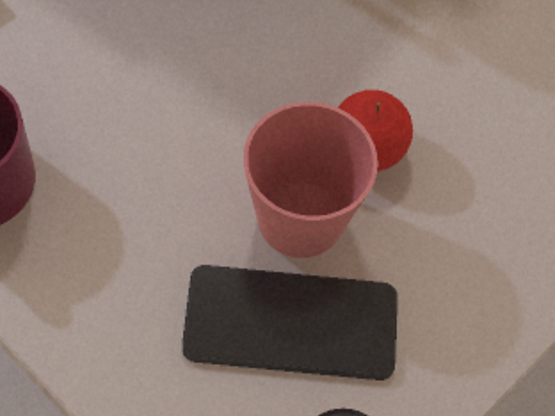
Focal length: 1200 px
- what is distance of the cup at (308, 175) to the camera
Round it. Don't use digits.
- eighty-nine centimetres
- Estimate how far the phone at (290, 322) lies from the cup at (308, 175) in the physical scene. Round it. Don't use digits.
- eleven centimetres
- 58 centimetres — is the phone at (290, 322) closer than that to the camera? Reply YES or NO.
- NO
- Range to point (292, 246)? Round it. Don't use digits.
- eighty-four centimetres
